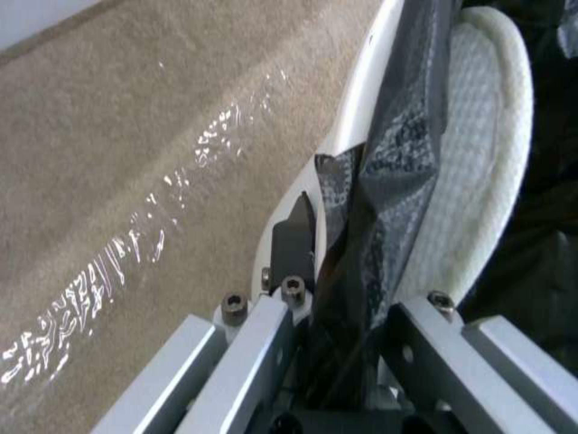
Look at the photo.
how far away is point (100, 314) from the camera in this shot
Round it.
Answer:
approx. 11 in
Checking: how far is point (142, 181) from my camera right now? Round it.
Answer:
approx. 13 in
the depth at point (6, 390)? Round it.
Answer:
approx. 10 in
